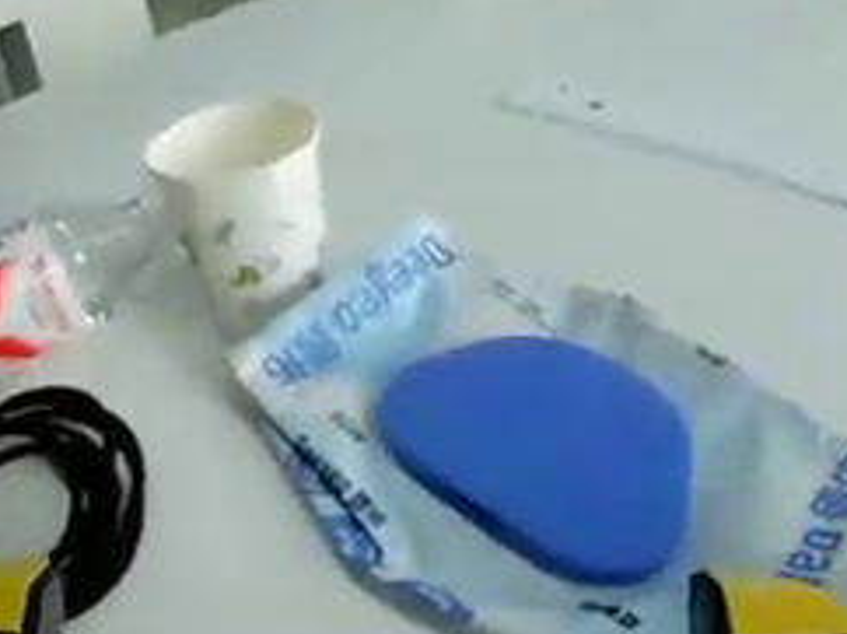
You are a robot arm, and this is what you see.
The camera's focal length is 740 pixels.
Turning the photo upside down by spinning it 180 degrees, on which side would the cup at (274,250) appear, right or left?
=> Right
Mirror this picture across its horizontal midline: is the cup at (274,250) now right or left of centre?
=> Left
